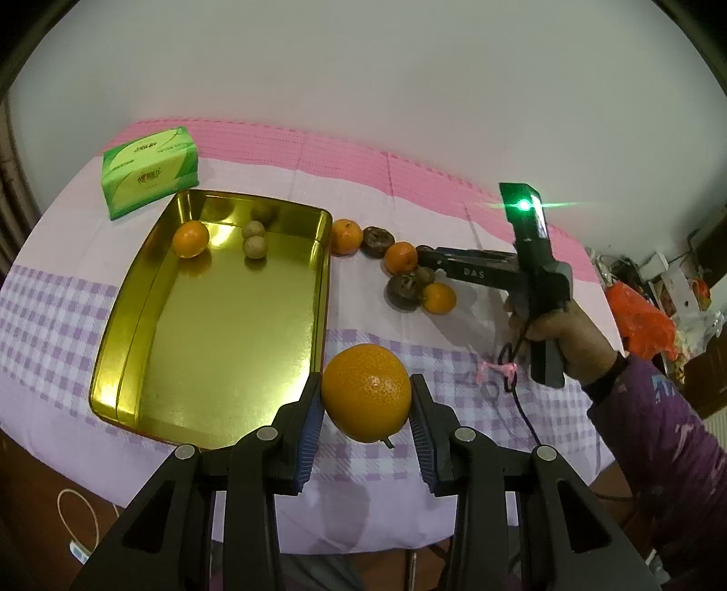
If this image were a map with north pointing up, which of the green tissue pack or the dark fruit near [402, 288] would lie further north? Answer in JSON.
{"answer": "the green tissue pack"}
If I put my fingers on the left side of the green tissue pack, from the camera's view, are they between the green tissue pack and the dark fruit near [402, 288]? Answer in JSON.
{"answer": "no"}
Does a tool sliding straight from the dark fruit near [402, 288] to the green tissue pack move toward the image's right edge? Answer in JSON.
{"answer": "no"}
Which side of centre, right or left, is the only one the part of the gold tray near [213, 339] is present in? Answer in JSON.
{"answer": "left"}
